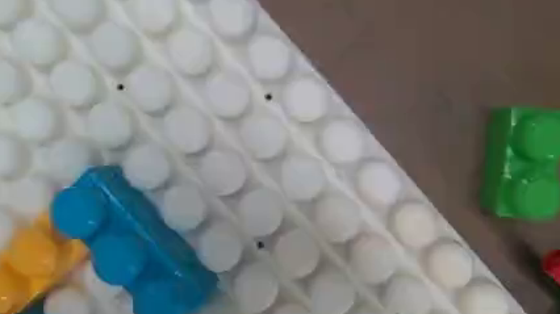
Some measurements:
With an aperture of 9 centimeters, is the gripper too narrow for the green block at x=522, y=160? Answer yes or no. no
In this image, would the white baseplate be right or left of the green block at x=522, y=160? left
